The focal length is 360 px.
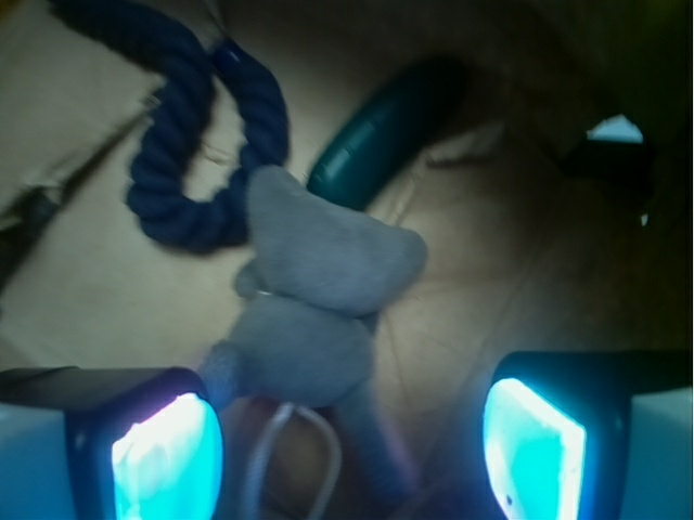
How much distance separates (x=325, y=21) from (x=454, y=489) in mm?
176

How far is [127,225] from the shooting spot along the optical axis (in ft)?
0.401

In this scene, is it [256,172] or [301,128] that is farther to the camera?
[301,128]

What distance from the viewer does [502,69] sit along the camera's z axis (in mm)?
122

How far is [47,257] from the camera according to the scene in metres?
0.119

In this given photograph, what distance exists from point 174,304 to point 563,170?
0.141 meters

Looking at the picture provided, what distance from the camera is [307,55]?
13.6 centimetres

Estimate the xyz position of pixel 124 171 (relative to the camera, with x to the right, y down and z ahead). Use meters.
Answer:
(-0.074, -0.034, 0.125)

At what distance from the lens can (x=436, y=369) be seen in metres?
0.117

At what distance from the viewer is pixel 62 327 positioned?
0.115 metres

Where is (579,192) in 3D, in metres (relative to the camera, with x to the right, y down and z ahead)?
(0.084, -0.025, 0.116)

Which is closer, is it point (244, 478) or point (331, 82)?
point (244, 478)

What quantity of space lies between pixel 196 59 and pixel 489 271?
12.4cm

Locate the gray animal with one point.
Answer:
(313, 294)

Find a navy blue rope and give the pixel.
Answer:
(194,130)

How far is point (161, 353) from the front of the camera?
0.116 metres

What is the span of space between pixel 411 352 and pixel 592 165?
8.9 cm

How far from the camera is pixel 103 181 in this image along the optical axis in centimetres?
12.4
